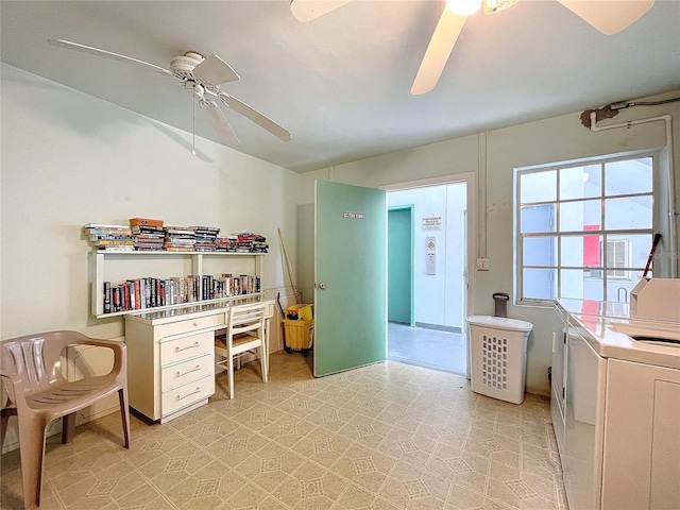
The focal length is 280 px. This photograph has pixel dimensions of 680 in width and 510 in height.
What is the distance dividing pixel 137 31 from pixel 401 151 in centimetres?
249

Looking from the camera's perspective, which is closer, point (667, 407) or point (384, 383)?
point (667, 407)

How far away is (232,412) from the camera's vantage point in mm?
2184

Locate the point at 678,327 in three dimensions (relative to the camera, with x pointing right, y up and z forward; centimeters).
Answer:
(138, -30, 113)

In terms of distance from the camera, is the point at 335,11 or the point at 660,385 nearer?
the point at 660,385

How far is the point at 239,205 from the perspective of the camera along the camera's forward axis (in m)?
3.27

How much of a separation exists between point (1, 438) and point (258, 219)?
2.61 m

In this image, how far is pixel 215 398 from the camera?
2391mm

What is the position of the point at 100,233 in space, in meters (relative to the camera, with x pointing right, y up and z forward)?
(-1.75, 0.16, 2.02)

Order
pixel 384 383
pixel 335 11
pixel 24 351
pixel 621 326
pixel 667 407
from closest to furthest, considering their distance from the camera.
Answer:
1. pixel 667 407
2. pixel 621 326
3. pixel 335 11
4. pixel 24 351
5. pixel 384 383

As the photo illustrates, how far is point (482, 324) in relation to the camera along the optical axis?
241 cm

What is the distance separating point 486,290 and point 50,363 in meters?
3.45

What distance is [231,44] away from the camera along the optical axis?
5.04 feet

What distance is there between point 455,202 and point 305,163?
244 centimetres

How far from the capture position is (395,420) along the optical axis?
6.84 feet

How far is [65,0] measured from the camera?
129cm

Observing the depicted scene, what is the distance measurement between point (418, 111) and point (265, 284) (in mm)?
2571

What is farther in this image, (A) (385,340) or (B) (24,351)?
(A) (385,340)

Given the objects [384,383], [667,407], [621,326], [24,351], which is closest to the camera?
[667,407]

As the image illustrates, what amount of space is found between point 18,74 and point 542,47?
3.21m

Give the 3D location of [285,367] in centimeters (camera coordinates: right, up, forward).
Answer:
(-62, -126, 312)

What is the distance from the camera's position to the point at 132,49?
1.59 m

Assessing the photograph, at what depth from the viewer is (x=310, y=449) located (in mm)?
1755
